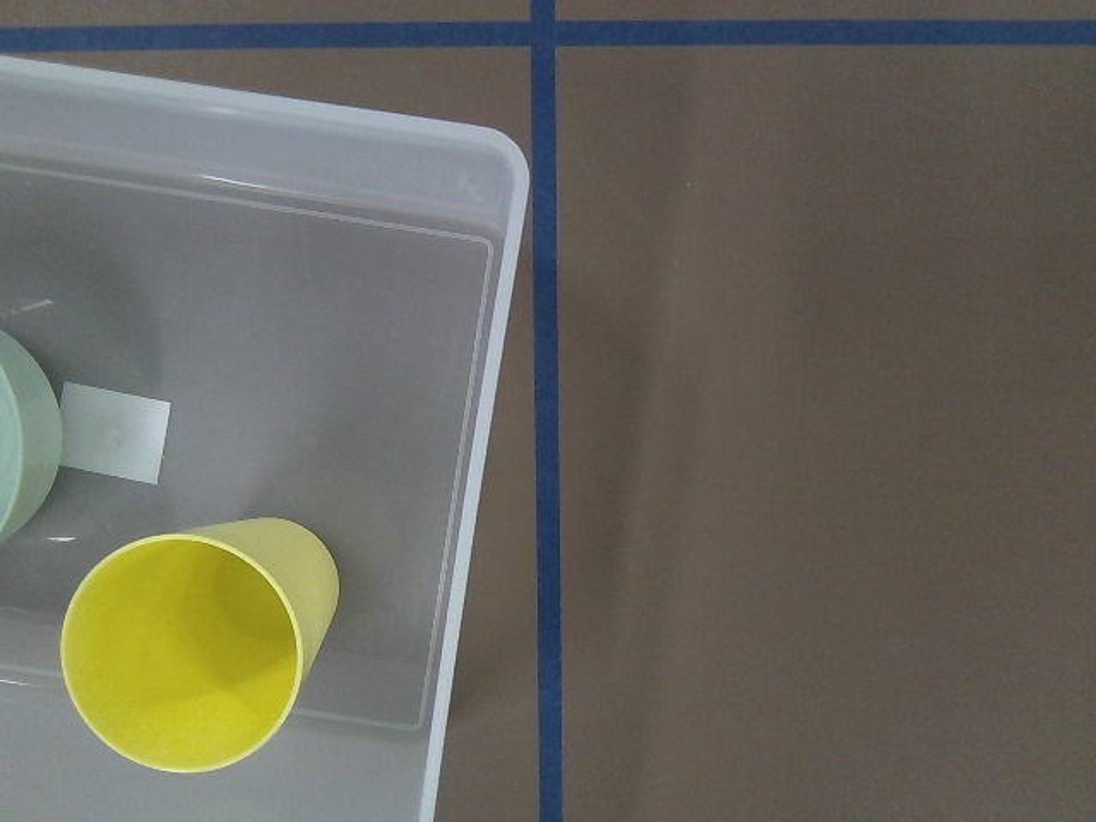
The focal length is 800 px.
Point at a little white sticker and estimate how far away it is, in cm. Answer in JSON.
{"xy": [115, 432], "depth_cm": 33.0}
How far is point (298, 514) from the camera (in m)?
0.332
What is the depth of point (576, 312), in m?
0.327
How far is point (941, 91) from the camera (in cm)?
32.1
